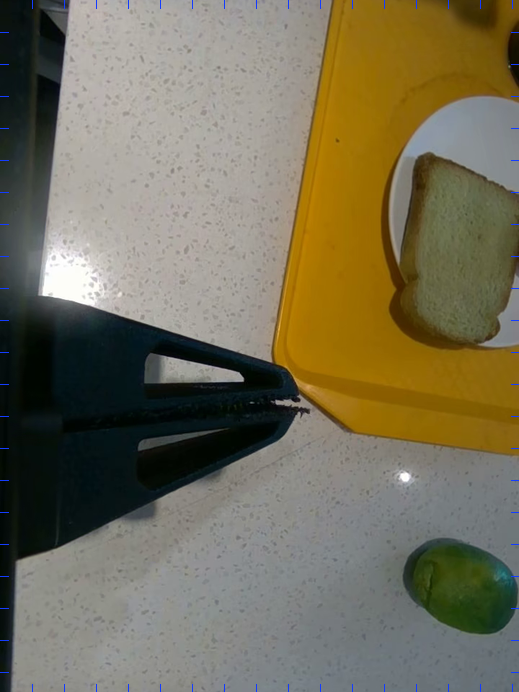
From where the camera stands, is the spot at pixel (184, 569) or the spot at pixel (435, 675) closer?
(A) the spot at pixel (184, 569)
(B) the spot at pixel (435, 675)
A
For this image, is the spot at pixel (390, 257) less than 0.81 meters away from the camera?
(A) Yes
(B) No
A
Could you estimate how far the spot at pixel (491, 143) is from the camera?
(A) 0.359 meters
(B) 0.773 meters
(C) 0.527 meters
A
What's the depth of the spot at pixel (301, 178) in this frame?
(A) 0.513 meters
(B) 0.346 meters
B
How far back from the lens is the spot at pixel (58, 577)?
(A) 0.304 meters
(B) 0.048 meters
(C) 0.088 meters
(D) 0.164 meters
A
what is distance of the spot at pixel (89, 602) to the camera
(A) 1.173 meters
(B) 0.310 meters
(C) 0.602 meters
B
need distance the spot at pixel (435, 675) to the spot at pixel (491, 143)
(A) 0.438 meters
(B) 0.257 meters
A
